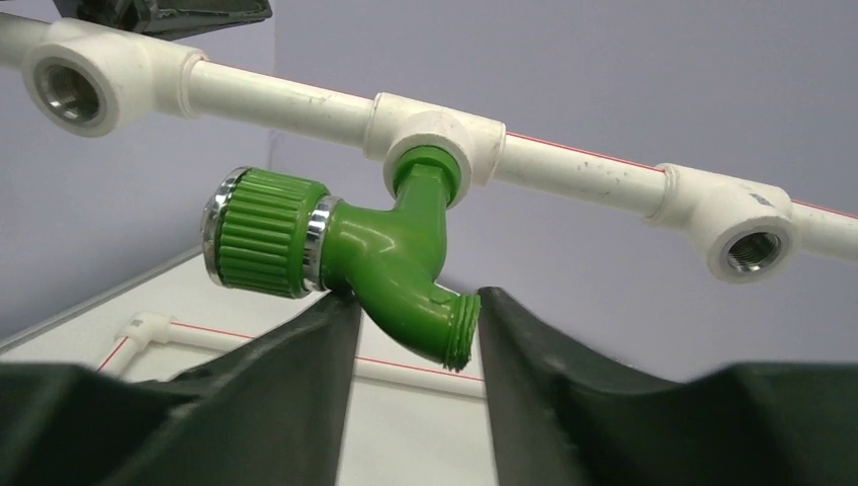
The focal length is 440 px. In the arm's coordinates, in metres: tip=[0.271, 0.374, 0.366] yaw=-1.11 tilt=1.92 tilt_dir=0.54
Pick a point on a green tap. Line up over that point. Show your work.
Green tap: pixel (395, 253)
Where the gripper would land: (418, 294)
Gap right in the picture ≈ -0.012 m
Gap up in the picture ≈ -0.015 m (measured in the arm's xy plane; from this camera angle, the point appears above the landing spot)
Picture right, in the arm's axes = (cos(yaw), sin(yaw)) = (cos(-1.11), sin(-1.11)) = (0.445, -0.896)
Picture up, in the arm's axes = (-sin(yaw), cos(yaw)) = (0.896, 0.445)
Move = gap right × picture right + gap up × picture up = -0.012 × (0.445, -0.896) + (-0.015) × (0.896, 0.445) = (-0.019, 0.004) m
New position = tip + move = (0.271, 0.374) + (-0.019, 0.004) = (0.252, 0.378) m
Distance to move = √((-0.019)² + 0.004²) = 0.019 m
Lined up to begin with (within 0.02 m)? 0.019 < 0.02, so yes
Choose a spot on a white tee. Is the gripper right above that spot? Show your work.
White tee: pixel (435, 137)
Where the gripper would land: (418, 294)
Gap right in the picture ≈ -0.002 m
Gap up in the picture ≈ 0.051 m
Picture right, in the arm's axes = (cos(yaw), sin(yaw)) = (cos(-1.11), sin(-1.11)) = (0.445, -0.896)
Picture up, in the arm's axes = (-sin(yaw), cos(yaw)) = (0.896, 0.445)
Move = gap right × picture right + gap up × picture up = -0.002 × (0.445, -0.896) + 0.051 × (0.896, 0.445) = (0.045, 0.024) m
New position = tip + move = (0.271, 0.374) + (0.045, 0.024) = (0.316, 0.398) m
Distance to move = √(0.045² + 0.024²) = 0.051 m
Lined up (within 0.02 m)? 0.051 ≥ 0.02, so no
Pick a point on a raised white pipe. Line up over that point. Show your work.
Raised white pipe: pixel (283, 93)
Where the gripper would land: (418, 294)
Gap right in the picture ≈ -0.073 m
Gap up in the picture ≈ 0.087 m
Picture right, in the arm's axes = (cos(yaw), sin(yaw)) = (cos(-1.11), sin(-1.11)) = (0.445, -0.896)
Picture up, in the arm's axes = (-sin(yaw), cos(yaw)) = (0.896, 0.445)
Move = gap right × picture right + gap up × picture up = -0.073 × (0.445, -0.896) + 0.087 × (0.896, 0.445) = (0.045, 0.104) m
New position = tip + move = (0.271, 0.374) + (0.045, 0.104) = (0.316, 0.478) m
Distance to move = √(0.045² + 0.104²) = 0.113 m
Lined up to begin with (within 0.02 m)? 0.113 ≥ 0.02, so no
